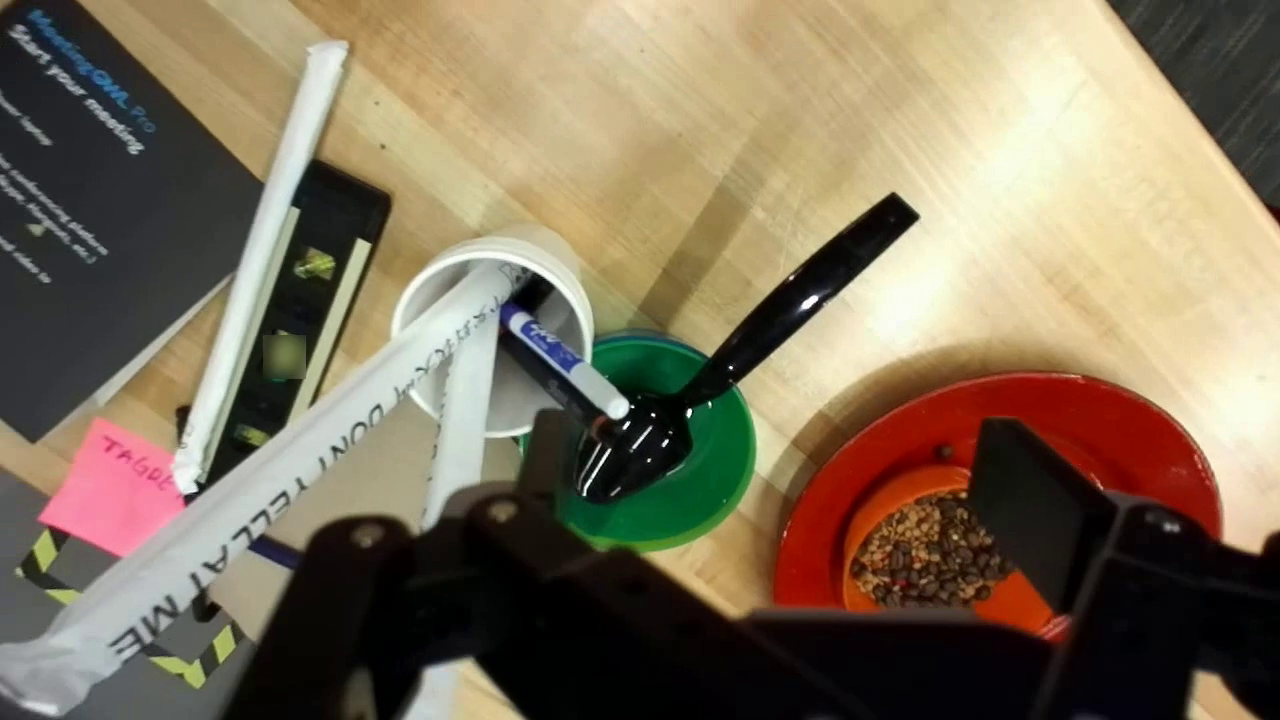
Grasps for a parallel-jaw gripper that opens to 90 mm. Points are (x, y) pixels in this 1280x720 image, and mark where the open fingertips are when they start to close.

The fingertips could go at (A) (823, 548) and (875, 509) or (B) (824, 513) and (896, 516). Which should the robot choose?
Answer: B

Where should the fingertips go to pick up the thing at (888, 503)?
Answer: [[866, 462], [902, 527]]

